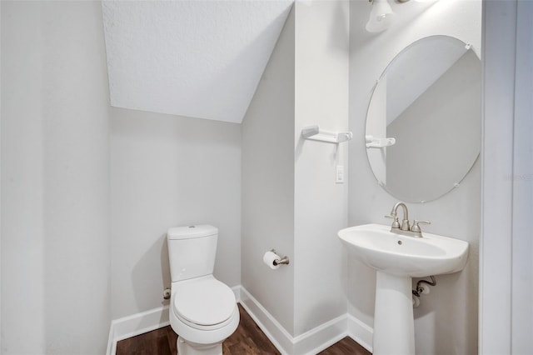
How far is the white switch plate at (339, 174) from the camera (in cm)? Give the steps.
Edge pixels: (339, 165), (339, 183)
Physical span ≈ 12.9 cm
Apparent span = 183 - 165 = 18 px
Focal length ≈ 220 px
Distance = focal length × physical span / apparent span = 220 × 12.9 / 18 = 157.7 cm
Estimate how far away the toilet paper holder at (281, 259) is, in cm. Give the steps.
Edge pixels: (272, 262), (289, 262)
Physical span ≈ 10.8 cm
Apparent span = 289 - 272 = 17 px
Distance = focal length × physical span / apparent span = 220 × 10.8 / 17 = 139.8 cm
